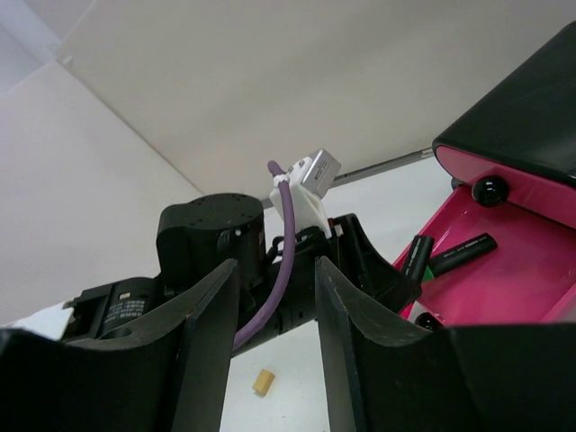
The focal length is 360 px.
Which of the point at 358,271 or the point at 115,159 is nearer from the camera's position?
the point at 358,271

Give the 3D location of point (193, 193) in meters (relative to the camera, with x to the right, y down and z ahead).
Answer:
(-0.276, -0.073, 1.016)

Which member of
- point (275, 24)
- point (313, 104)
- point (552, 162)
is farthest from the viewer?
point (313, 104)

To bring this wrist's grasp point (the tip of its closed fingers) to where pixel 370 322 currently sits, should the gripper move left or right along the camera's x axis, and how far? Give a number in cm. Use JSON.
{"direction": "right", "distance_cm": 2.3}

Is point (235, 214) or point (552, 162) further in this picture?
point (552, 162)

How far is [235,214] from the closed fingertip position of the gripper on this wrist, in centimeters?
8.5

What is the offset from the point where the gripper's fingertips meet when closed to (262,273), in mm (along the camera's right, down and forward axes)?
(-14, 18, 95)

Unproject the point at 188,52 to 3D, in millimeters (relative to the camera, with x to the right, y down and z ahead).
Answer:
(-204, -335, 713)

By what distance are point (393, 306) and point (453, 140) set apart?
0.581 ft

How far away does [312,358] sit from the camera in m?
0.514

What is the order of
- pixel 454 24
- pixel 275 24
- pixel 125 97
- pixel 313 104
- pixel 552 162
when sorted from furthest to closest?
pixel 125 97 → pixel 313 104 → pixel 275 24 → pixel 454 24 → pixel 552 162

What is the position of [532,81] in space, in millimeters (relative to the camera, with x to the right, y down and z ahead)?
(239, -135, 346)

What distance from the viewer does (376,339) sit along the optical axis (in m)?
0.064

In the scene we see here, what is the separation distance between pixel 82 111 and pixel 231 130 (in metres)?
0.356

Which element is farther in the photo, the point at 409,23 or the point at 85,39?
the point at 85,39

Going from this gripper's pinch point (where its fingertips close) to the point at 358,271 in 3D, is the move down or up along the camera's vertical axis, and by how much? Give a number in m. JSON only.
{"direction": "down", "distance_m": 0.025}

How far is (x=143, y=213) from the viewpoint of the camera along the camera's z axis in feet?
2.935

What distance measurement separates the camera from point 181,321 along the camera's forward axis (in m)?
0.082

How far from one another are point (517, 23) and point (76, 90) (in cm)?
89.5

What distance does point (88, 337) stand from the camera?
22.3 centimetres

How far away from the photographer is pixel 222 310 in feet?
0.358

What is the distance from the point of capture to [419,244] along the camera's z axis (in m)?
0.370

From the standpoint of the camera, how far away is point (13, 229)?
68.9cm

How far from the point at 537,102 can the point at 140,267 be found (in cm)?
83.2

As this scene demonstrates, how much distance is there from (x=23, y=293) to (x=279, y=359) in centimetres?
52.0

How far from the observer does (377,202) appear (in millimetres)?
676

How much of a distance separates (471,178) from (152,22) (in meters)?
0.654
